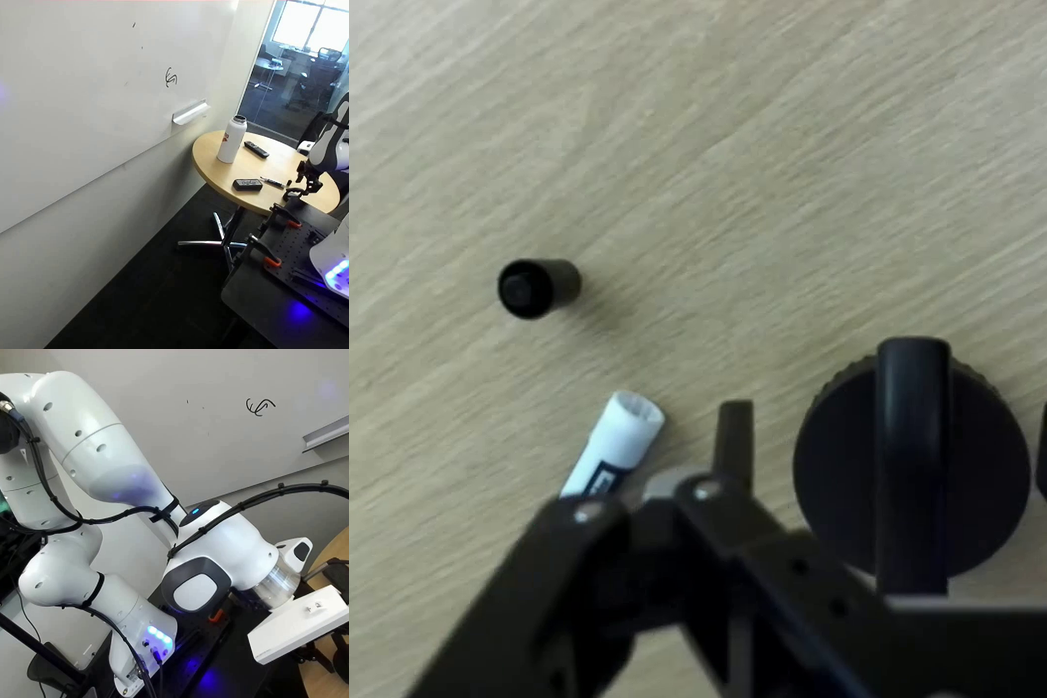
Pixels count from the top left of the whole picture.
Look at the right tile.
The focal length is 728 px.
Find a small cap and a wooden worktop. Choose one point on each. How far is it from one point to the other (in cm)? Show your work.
Small cap: at (539, 288), depth ≈ 21.8 cm
Wooden worktop: at (737, 168), depth ≈ 22.8 cm
Difference across the image ≈ 7.1 cm
Depth difference = 22.8 − 21.8 = 1.0 cm
Total distance = √(difference across the image² + depth difference²) = √(7.1² + 1.0²) = 7.2 cm
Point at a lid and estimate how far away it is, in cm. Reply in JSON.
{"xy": [912, 468], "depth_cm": 17.5}
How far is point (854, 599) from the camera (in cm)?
8.9
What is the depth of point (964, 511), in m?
0.196
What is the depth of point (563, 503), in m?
0.115
